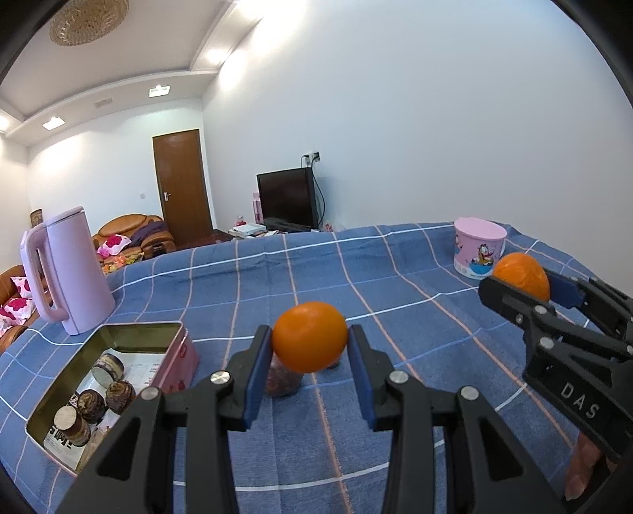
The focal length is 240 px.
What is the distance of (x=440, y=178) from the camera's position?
97.2 cm

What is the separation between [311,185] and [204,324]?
4.690 ft

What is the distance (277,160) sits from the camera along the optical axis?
201.7 centimetres

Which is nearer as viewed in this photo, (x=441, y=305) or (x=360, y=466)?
(x=360, y=466)

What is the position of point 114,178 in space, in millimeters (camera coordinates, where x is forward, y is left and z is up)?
(2778, 3185, 1502)

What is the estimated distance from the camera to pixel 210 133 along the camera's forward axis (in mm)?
3247

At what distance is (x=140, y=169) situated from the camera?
3.05m

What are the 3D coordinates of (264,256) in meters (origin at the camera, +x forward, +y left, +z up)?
(0.407, 0.077, 0.023)

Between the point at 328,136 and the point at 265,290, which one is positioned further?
the point at 328,136

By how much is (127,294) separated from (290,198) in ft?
4.98

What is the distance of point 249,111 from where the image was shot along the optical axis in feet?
7.00

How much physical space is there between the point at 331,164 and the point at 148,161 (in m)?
3.43

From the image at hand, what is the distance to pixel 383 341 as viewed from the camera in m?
0.24

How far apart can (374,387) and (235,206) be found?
133.93 inches

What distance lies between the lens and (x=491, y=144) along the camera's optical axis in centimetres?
69.9

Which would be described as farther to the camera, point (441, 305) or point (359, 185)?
point (359, 185)

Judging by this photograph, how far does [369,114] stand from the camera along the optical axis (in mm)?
1144

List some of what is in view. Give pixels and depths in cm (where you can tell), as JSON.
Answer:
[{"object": "open pink tin", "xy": [180, 348], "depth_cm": 20.3}, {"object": "pink kettle", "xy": [69, 277]}, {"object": "passion fruit", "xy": [283, 382], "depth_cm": 17.5}]
